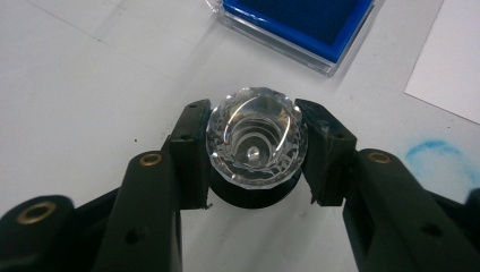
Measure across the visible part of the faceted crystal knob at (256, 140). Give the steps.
Actual span ≈ 3.7 cm
Edge pixels: (256, 88), (256, 188)
Span in the image = 188 - 88 = 100 px
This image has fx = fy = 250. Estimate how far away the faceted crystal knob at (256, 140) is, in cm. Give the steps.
Distance = focal length · actual span / span in the image = 250 · 3.7 / 100 = 9.2 cm
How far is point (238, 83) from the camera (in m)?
0.162
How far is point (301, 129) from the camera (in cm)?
9.3
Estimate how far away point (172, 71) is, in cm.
16.7
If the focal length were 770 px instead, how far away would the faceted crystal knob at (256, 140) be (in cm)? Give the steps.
Distance = focal length · actual span / span in the image = 770 · 3.7 / 100 = 28.5 cm
